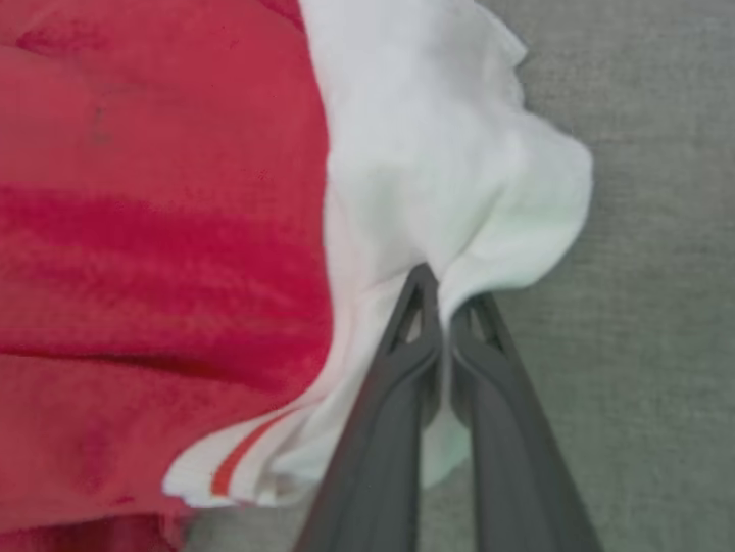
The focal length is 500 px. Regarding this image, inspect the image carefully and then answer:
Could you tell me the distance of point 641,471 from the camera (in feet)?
0.387

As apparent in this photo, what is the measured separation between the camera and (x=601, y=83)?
13.2 centimetres

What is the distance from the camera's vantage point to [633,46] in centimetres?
13.1

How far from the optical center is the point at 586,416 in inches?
4.85

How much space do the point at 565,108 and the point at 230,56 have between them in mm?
108

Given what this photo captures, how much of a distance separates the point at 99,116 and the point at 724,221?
0.628ft

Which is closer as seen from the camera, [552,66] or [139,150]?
[552,66]

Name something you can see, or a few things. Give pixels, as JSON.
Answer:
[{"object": "white sleeve", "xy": [441, 142]}]

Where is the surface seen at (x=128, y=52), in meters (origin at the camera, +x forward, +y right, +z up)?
(0.179, -0.082, 0.077)

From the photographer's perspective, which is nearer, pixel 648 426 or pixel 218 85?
pixel 648 426

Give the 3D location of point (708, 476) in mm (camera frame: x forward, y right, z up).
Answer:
(113, 84, -50)

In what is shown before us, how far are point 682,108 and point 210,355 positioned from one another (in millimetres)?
145

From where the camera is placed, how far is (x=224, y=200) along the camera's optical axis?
13.9cm

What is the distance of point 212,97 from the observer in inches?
6.58

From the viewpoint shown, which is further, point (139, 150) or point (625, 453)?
point (139, 150)

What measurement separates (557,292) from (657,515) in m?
0.060

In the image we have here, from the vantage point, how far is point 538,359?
128 millimetres

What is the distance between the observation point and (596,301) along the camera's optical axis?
0.126m
